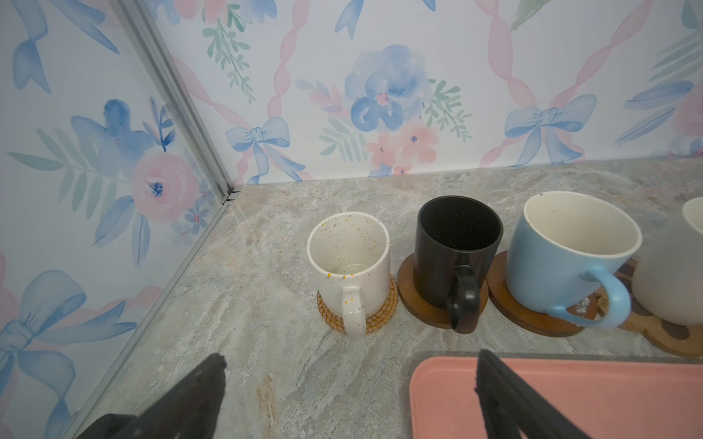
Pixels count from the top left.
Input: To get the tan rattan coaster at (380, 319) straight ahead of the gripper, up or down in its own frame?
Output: down
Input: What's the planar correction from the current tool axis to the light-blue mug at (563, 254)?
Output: right: 18.1cm, down: 2.7cm
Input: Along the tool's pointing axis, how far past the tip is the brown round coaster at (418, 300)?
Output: 16.6cm
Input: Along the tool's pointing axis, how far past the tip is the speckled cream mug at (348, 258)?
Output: 21.8cm
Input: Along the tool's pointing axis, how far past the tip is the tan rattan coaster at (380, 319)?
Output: 15.3cm
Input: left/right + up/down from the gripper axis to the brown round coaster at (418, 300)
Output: right: 8.8cm, down: 12.7cm
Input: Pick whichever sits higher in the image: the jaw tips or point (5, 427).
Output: the jaw tips
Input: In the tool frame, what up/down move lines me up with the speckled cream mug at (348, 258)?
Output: down: 10.5cm
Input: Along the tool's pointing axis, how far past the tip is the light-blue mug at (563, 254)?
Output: 11.0cm
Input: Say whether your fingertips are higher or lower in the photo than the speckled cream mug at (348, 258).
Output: lower
